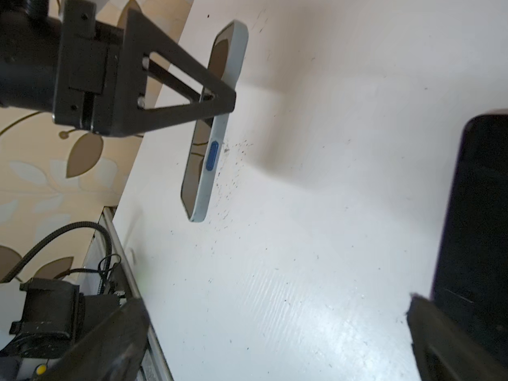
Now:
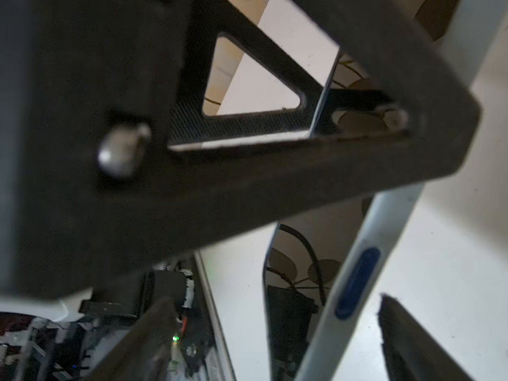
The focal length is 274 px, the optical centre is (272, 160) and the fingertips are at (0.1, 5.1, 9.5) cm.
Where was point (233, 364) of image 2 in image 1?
[165, 355]
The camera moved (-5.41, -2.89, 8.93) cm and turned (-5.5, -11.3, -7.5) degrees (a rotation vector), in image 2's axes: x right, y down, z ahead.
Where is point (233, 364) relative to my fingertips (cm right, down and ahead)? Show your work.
Same point in image 1: (165, 355)
Lens distortion: small
Without the rotation = (165, 355) rotated by (5.5, 11.3, 7.5) degrees = (208, 298)
Shift in y = 298 - 364 = -66 px
Pixels from centre = 298 - 160 = 138 px
Depth = (focal length × move down - pixels from centre × move ahead) / shift = (274 × (-2.89) - 138 × 8.93) / (-66) = (-791.86 - 1232.34) / (-66) = -2024.2 / (-66) = 30.7 cm
Right of the camera ≈ -4.4 cm
Down from the camera ≈ 21.4 cm
From the fingertips = (right, down, depth) - fingertips = (-4.4, 21.4, 30.7) - (0.1, 5.1, 9.5) = (-4.5, 16.3, 21.2) cm
Between the fingers? no
